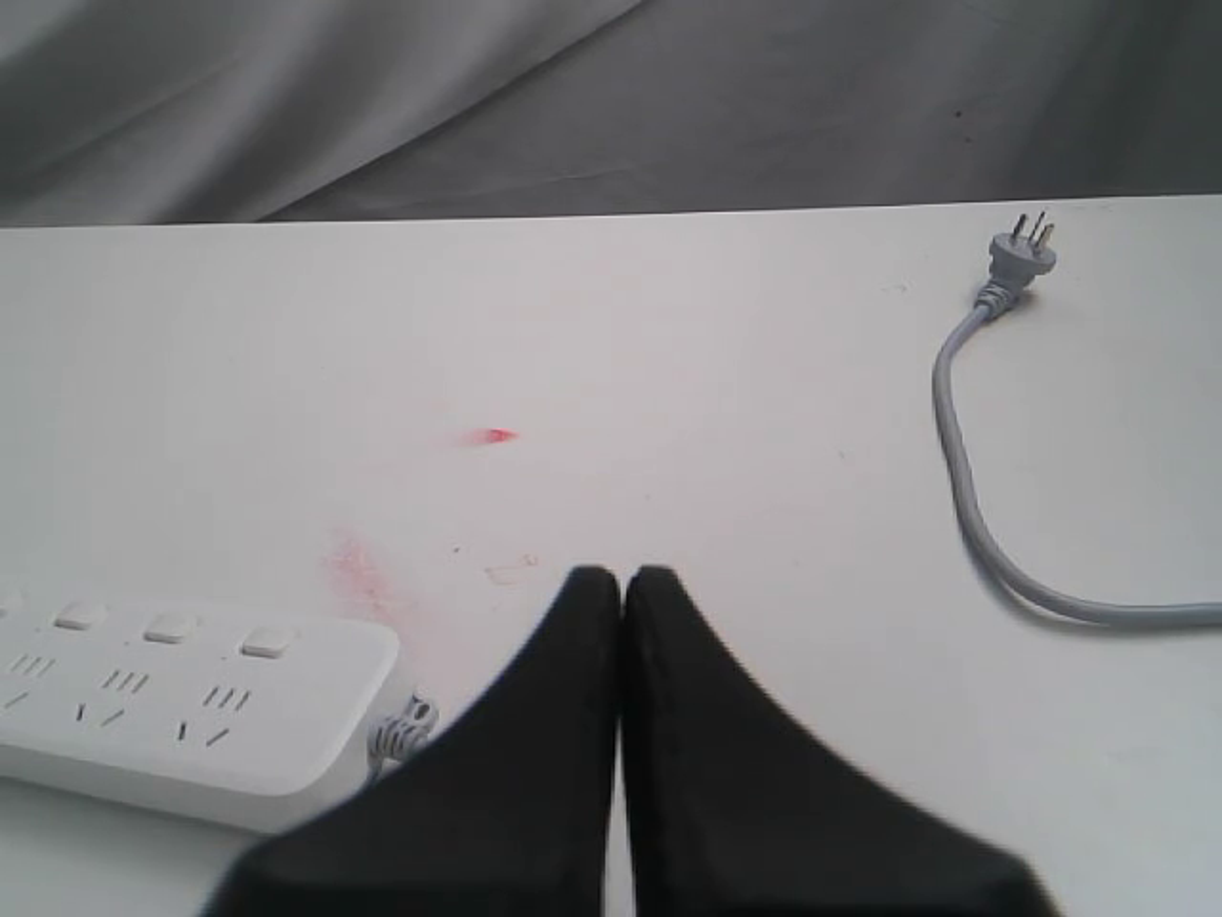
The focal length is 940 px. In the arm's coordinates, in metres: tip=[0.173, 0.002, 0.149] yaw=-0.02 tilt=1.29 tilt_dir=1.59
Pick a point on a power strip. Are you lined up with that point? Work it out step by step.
Power strip: at (188, 707)
Going straight down, the gripper lands: below the image
Offset right in the image ~ -0.159 m
Offset up in the image ~ 0.119 m
Image right, in the arm's axes = (cos(yaw), sin(yaw)) = (cos(-0.02), sin(-0.02)) = (1.000, -0.020)
Image up, in the arm's axes = (-sin(yaw), cos(yaw)) = (0.020, 1.000)
Move = offset right * image right + offset up * image up = -0.159 * (1.000, -0.020) + 0.119 * (0.020, 1.000) = (-0.157, 0.122) m
Goal = tip + move = (0.173, 0.002) + (-0.157, 0.122) = (0.016, 0.124) m
Distance to move = sqrt((-0.157)**2 + 0.122**2) = 0.199 m
Lined up (within 0.02 m)? 0.199 >= 0.02, so no
